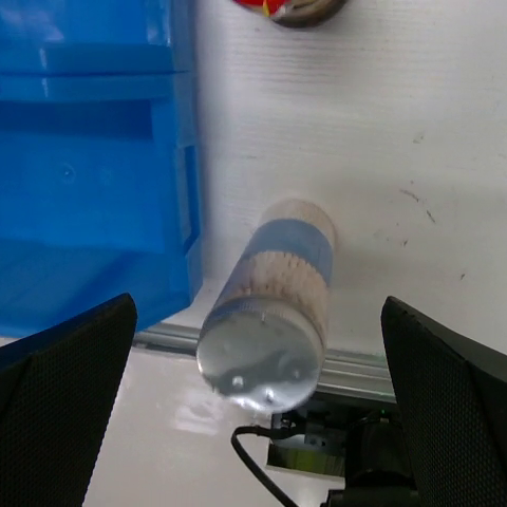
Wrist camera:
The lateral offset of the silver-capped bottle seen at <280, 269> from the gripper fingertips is 0.9 cm right.
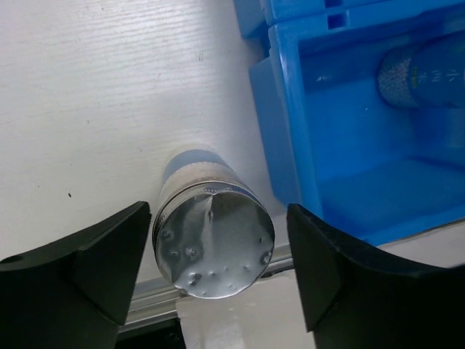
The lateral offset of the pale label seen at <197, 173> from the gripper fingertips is 1.1 cm left.
